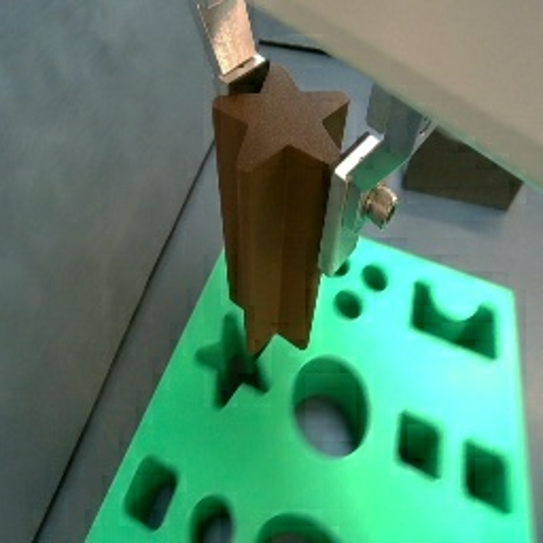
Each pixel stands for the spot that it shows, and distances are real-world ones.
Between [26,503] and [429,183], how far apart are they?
1.411 ft

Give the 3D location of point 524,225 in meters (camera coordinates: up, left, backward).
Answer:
(0.040, -0.286, -0.362)

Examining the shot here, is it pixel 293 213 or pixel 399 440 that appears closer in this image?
pixel 293 213

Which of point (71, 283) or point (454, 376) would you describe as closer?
point (454, 376)

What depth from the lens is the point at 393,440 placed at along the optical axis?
205 millimetres

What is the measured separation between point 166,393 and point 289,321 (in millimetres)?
104

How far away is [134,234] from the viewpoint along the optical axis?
322mm

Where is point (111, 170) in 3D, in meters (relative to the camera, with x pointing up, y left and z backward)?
(0.074, 0.147, -0.315)

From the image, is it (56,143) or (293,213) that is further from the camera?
(56,143)

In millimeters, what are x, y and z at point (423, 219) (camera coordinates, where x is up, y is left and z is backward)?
(45, -176, -367)

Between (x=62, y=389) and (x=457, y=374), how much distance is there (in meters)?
0.286

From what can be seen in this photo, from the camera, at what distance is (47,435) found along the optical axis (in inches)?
9.29

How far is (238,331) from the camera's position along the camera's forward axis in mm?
255

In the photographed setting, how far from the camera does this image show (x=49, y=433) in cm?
23.7

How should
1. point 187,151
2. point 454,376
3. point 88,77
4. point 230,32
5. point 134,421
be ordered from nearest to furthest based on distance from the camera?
point 230,32
point 454,376
point 134,421
point 88,77
point 187,151

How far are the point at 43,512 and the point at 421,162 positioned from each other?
1.371 feet

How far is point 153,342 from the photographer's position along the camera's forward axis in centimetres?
29.7

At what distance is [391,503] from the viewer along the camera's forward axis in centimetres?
18.8

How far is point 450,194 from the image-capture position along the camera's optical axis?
1.247 ft

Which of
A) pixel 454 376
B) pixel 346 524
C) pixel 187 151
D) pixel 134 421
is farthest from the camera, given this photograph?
pixel 187 151

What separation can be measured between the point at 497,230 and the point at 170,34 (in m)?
0.418

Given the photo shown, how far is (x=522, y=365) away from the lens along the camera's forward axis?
283 millimetres
